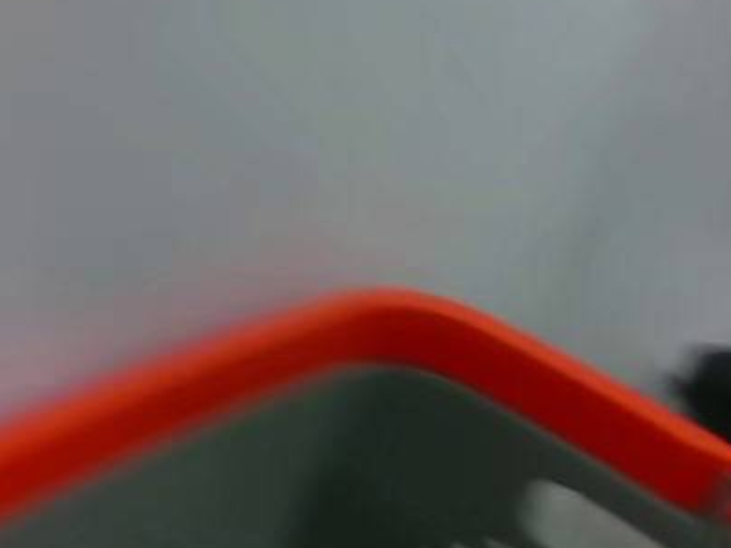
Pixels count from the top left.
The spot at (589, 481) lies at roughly 34.9 cm from the camera.
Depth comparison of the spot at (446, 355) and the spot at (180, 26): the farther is the spot at (446, 355).
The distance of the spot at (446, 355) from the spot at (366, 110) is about 8.3 cm.
